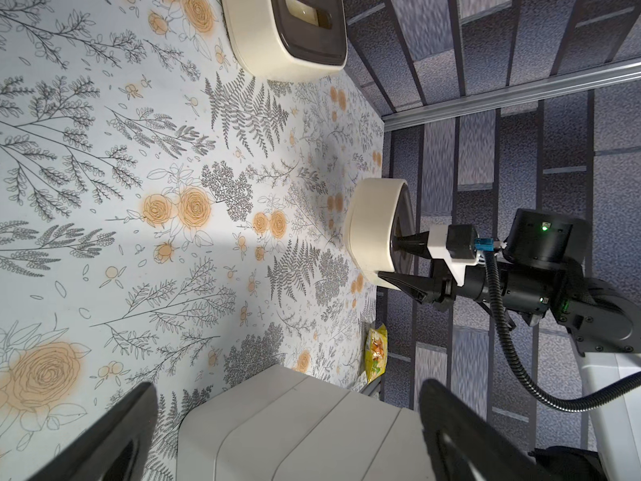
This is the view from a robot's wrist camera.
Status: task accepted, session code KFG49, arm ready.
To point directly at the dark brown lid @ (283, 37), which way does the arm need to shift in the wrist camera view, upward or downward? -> Up.
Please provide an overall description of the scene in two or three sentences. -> A surface covered with a white floral-patterned cloth holds two cream containers with dark tops, a pale box-like object and a small yellow packet. A black robotic arm reaches towards one of the cream containers with its gripper. Grey patterned panels resembling brickwork are visible behind the surface.
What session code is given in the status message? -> The code is KFG49.
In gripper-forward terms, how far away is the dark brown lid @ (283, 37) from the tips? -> 29 cm.
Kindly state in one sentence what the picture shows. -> The picture shows a black robotic gripper at a cream container on a surface covered with a floral-patterned cloth.
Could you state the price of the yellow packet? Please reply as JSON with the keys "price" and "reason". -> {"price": null, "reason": "The price cannot be determined from the photo."}
